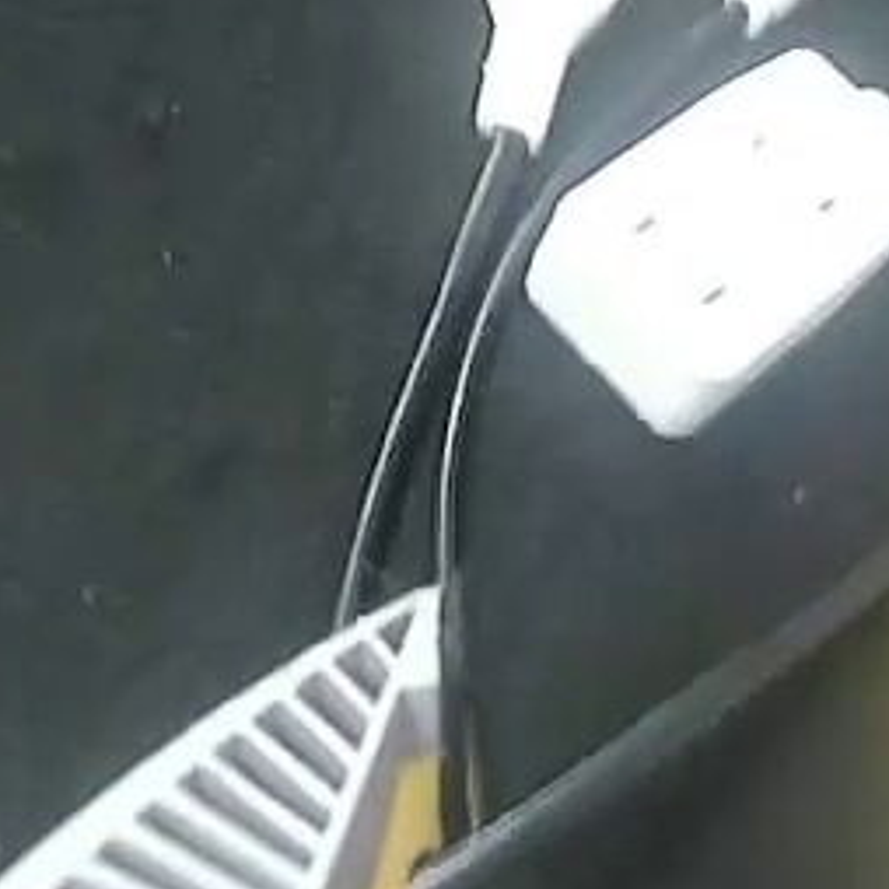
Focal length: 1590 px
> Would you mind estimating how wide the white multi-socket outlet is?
Close to 31 mm.
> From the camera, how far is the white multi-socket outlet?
Its depth is about 187 mm.
